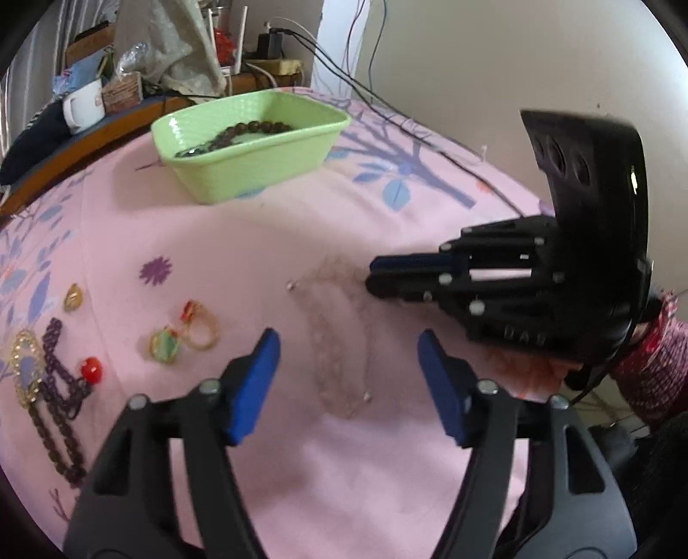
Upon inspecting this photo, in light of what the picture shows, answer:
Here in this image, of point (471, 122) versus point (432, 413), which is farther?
point (471, 122)

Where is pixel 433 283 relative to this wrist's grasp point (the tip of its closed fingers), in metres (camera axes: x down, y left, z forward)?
(-0.029, -0.045, 0.005)

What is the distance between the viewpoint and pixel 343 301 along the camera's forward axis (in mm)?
156

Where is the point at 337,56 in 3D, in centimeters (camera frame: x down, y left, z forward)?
(-48.8, 2.6, 45.4)

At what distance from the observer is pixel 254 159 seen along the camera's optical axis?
17.7cm

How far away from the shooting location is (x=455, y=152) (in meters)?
0.349

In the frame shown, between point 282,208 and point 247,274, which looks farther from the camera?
point 282,208

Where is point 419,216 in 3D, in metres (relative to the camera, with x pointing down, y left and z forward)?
(-0.048, -0.061, 0.222)

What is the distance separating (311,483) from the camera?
90mm

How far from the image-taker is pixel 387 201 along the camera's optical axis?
8.96 inches

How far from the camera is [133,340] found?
0.112 metres

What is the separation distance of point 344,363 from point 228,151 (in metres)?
0.152

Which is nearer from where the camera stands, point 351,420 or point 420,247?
point 351,420

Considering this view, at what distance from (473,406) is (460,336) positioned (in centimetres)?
9.3

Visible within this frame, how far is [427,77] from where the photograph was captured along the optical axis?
425 mm

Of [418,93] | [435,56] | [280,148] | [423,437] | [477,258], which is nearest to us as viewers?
[423,437]

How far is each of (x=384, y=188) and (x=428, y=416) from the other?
0.195 m

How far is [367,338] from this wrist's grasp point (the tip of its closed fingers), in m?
0.017

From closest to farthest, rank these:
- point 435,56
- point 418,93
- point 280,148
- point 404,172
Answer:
point 280,148, point 404,172, point 435,56, point 418,93

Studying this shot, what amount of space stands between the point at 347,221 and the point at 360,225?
10 millimetres

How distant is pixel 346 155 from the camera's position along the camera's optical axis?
0.897 feet

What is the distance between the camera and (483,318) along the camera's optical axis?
4.04 inches

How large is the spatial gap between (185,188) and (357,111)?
0.331 metres

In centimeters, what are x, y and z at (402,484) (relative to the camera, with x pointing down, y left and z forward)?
(10.2, -2.6, 9.5)

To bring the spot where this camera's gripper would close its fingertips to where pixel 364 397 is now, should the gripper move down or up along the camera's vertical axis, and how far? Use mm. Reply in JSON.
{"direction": "down", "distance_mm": 28}

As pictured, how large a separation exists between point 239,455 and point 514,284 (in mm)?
151

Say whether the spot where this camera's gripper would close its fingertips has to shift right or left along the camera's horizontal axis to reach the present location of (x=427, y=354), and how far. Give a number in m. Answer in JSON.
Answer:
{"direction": "right", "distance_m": 0.033}
